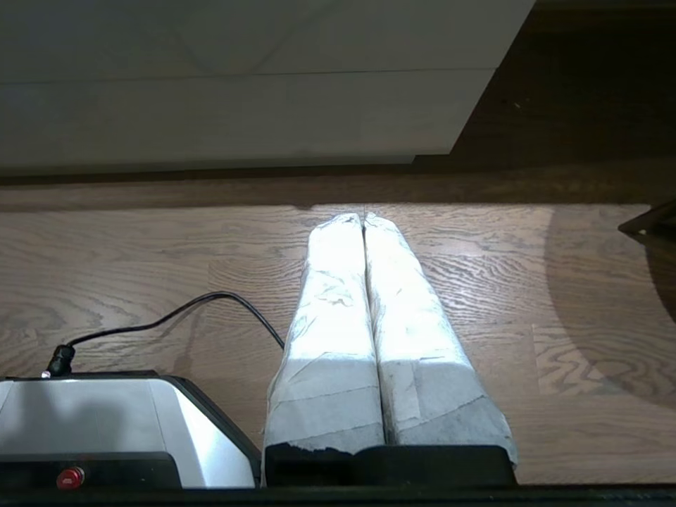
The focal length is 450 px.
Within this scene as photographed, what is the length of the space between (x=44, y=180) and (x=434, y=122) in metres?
0.784

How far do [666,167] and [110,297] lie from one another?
112.0 cm

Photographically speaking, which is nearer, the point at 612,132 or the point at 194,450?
the point at 194,450

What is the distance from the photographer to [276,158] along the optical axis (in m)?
0.840

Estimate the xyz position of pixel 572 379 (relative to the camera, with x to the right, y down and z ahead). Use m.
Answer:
(0.416, 0.224, 0.817)

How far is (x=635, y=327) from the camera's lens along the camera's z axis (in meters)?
0.842

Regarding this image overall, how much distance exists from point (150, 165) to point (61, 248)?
0.250 metres

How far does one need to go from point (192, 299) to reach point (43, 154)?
368 mm

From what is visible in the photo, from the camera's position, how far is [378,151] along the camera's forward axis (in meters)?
0.815

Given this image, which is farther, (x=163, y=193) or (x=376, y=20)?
(x=163, y=193)

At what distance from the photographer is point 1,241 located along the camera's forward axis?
2.886ft

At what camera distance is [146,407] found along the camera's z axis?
566mm

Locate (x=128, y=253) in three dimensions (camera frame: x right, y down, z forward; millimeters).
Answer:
(-413, 1, 875)

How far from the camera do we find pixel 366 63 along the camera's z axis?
571 millimetres

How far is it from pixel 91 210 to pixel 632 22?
4.002ft

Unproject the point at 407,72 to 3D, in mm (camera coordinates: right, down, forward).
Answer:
(89, -234, 591)

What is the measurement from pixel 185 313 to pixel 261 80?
46.2cm

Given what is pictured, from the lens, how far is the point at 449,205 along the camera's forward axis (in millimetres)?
899

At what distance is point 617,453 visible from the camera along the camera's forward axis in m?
0.798

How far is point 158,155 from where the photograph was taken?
805mm

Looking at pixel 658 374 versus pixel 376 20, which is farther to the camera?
pixel 658 374
